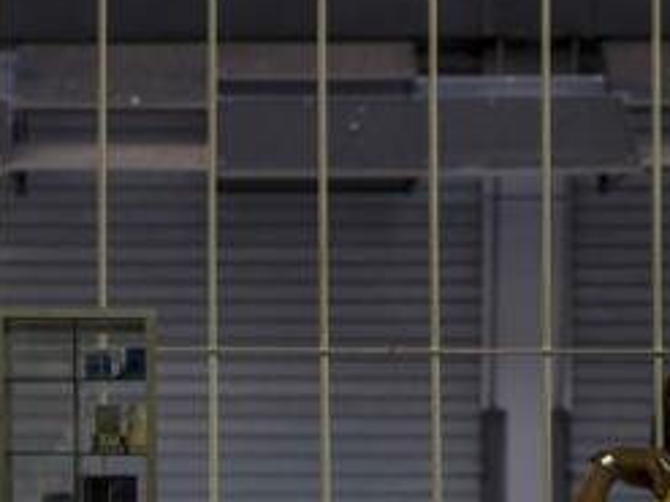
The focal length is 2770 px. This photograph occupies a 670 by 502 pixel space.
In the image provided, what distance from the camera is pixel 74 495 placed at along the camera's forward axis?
5.95 m

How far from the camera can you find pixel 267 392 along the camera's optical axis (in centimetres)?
1367

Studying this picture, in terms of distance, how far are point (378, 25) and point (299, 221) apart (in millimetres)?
1842

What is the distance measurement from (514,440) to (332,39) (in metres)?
2.41

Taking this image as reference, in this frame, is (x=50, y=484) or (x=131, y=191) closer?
(x=50, y=484)

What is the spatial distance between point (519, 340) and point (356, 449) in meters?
0.97

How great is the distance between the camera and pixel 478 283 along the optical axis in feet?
44.8

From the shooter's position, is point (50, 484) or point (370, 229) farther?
point (370, 229)

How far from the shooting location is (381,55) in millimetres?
12479

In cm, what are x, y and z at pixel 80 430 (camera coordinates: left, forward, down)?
(55, 598, 39)

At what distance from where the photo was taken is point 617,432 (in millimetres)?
13769

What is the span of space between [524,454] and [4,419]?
772cm

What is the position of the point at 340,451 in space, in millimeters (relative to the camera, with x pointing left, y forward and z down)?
(-28, 13777, 1000)

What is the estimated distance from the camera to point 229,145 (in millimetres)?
12468

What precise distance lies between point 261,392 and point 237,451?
0.32 metres

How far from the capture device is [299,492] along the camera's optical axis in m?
13.7

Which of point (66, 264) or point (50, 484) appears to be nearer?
point (50, 484)

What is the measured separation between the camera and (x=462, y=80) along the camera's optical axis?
12595mm

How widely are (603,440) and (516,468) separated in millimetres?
509

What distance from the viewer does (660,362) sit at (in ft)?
21.9

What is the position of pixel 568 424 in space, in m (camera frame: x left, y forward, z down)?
(-1.15, 13.68, 0.86)
